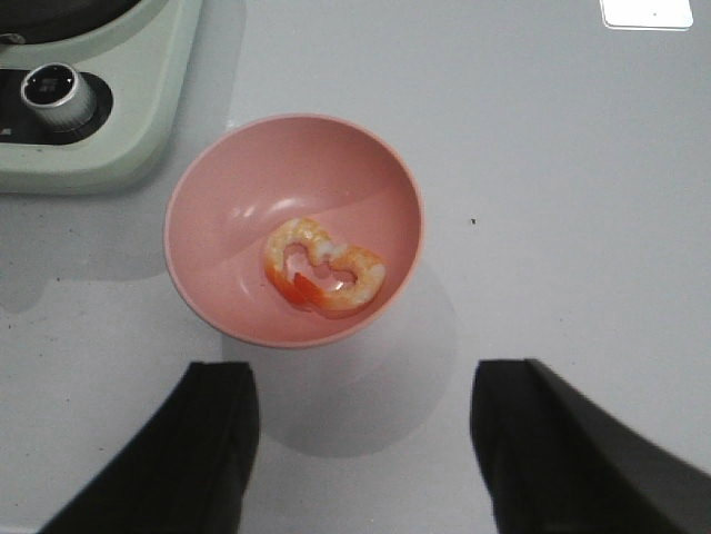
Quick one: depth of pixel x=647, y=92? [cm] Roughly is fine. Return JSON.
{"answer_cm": 38}
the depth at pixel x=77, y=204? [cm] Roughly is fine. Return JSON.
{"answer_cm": 36}
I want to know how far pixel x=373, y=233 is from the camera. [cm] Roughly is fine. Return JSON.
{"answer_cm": 32}
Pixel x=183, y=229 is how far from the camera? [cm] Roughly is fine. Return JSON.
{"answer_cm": 29}
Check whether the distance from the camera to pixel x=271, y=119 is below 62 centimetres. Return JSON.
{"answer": true}
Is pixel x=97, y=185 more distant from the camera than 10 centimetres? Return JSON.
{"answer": true}
